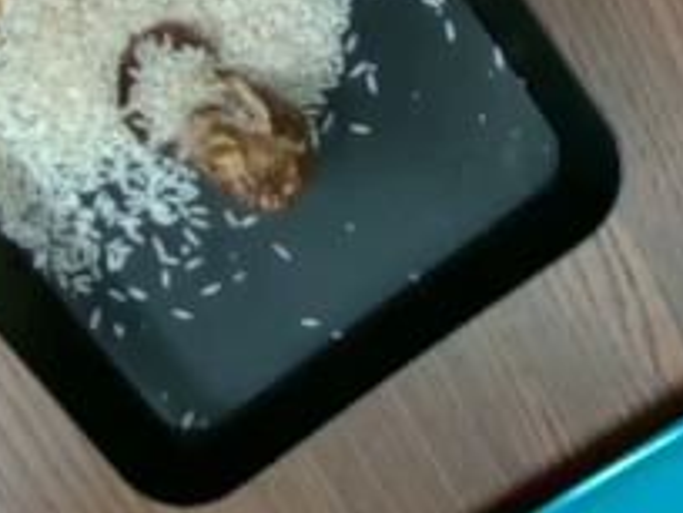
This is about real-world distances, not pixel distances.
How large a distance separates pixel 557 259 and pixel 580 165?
0.110 feet

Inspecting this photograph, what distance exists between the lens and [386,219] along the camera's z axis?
36.6cm

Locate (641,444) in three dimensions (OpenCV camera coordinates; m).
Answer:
(0.105, 0.066, 0.377)

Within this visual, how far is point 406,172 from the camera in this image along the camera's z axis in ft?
1.19

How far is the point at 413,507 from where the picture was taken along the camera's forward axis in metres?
0.39

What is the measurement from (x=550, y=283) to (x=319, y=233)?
0.08m

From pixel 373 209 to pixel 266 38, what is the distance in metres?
0.07

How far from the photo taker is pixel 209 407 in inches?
14.94

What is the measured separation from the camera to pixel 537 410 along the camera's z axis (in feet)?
1.26

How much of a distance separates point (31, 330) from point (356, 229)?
11.2 cm

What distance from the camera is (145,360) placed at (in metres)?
0.37

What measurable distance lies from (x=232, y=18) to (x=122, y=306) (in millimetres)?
103

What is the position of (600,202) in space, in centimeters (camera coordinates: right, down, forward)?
(8.7, -1.8, 36.0)

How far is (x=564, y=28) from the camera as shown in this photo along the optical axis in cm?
35.6

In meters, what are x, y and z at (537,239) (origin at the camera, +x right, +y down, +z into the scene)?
(0.066, -0.006, 0.363)

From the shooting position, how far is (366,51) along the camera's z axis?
35.3 cm

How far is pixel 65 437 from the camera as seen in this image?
0.38 m

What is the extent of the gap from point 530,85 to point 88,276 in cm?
15.9
